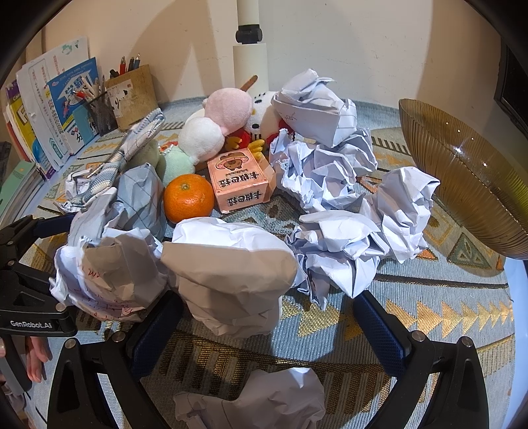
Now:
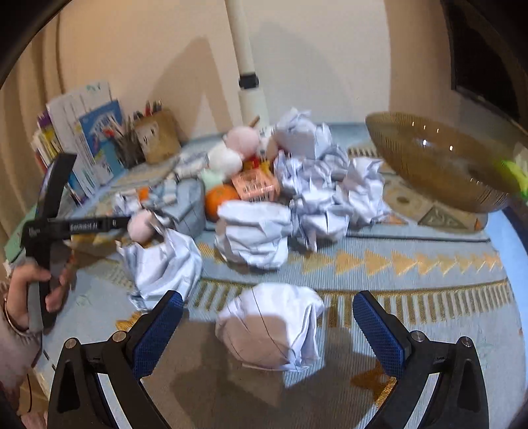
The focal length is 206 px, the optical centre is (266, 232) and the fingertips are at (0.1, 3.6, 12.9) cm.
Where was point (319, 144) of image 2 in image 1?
[340, 128]
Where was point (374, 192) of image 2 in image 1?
[418, 224]
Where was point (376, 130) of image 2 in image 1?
[412, 123]
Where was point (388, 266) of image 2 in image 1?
[412, 325]
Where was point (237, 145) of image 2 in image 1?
[220, 115]
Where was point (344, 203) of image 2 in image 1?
[380, 239]
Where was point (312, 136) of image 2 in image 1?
[334, 116]
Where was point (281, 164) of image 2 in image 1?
[282, 148]
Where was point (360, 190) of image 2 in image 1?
[402, 219]
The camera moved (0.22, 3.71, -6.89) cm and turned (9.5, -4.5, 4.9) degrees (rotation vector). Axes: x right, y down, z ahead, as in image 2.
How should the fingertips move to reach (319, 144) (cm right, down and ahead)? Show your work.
In image 1: (340, 128)
Lens distortion: noticeable, but triangulation still works here
Without the rotation = (340, 128) rotated by (-9.5, 4.5, -4.9) degrees = (345, 159)
Shift in x = 345 - 319 = 26 px
Pixels from centre = 345 - 266 = 79 px
Depth = (focal length × move right - pixels from centre × move ahead) / shift = (206 × 0.22 - 79 × (-6.89)) / 26 = (45.32 - (-544.31)) / 26 = 589.63 / 26 = 22.7 cm
Right of the camera ≈ 6.4 cm
Down from the camera ≈ -10.6 cm
Offset = (right, down, depth) - fingertips = (6.4, -10.6, 22.7) - (0.1, 3.6, 12.9) = (6.3, -14.2, 9.8) cm
Between the fingers? no
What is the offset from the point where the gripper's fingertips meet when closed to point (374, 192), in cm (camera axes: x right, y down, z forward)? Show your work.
In image 1: (418, 224)
Lens distortion: too large to triangulate
Estimated depth ≈ 16.8 cm
Right of the camera ≈ 9.9 cm
Down from the camera ≈ -3.7 cm
Offset = (right, down, depth) - fingertips = (9.9, -3.7, 16.8) - (0.1, 3.6, 12.9) = (9.8, -7.3, 3.9) cm
Between the fingers? no
